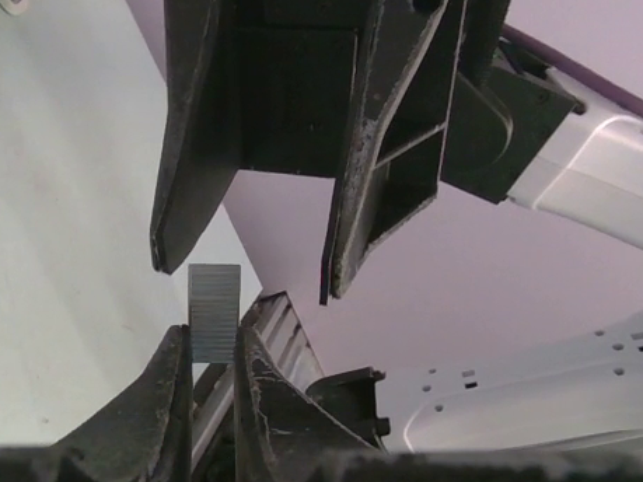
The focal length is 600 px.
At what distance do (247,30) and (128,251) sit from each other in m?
0.324

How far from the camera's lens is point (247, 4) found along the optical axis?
0.194m

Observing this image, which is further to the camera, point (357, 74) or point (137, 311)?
point (137, 311)

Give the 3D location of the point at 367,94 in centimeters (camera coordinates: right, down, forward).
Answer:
(1.1, -3.7, 15.7)

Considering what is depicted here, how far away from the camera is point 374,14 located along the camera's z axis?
16.5 cm

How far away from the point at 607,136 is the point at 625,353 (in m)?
0.163

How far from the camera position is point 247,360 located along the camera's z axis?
113mm

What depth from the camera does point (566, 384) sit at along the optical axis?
1.314 feet

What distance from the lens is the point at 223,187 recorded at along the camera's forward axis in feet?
0.645

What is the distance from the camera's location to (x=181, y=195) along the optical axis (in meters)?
0.156

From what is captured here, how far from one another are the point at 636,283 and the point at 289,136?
623 millimetres

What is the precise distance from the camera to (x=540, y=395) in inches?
15.90

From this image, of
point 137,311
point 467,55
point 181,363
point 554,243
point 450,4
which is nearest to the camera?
point 181,363

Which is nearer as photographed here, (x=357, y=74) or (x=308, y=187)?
(x=357, y=74)

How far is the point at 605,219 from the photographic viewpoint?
32.2 centimetres

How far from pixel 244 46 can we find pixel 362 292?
0.589 meters

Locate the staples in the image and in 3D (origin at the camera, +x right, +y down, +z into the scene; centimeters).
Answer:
(215, 308), at (-2.6, 1.6, 14.3)

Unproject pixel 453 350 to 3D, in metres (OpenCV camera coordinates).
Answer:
(0.159, 0.138, 0.779)
